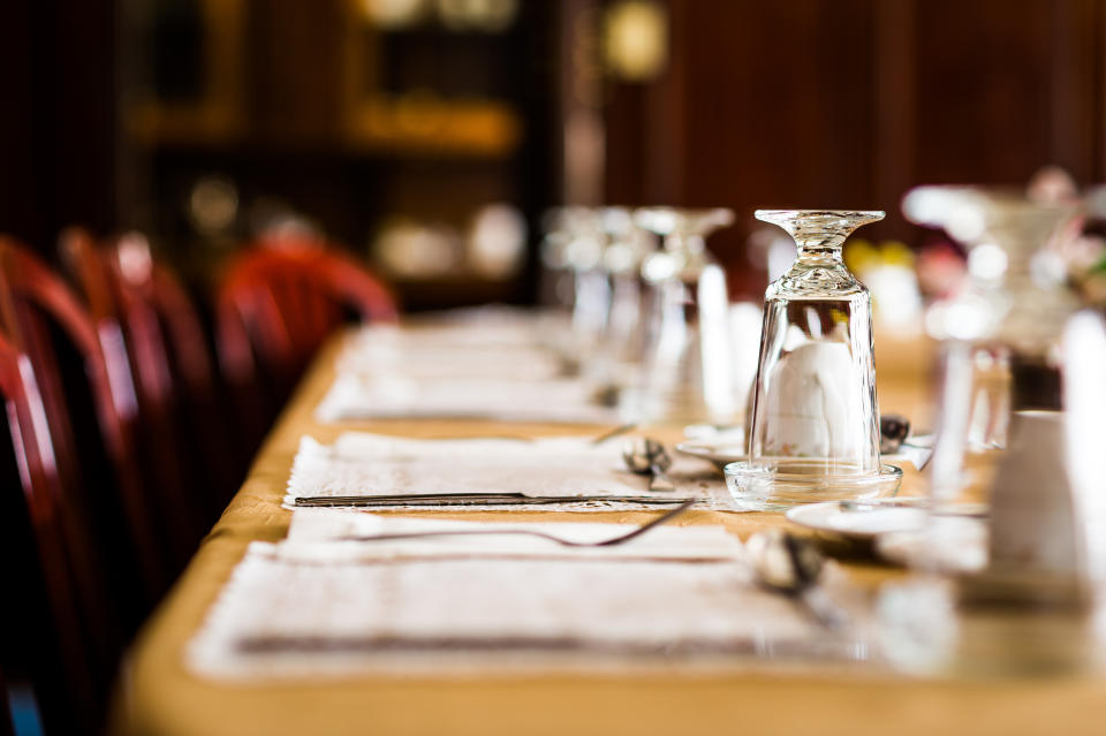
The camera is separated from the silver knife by 104.5 cm.
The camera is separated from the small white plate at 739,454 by 115.0 cm.
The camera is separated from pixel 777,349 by 107.0 cm.
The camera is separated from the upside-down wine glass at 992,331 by 86.5 cm.
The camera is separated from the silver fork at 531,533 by 94.2 cm.
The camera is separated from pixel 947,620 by 80.0 cm.
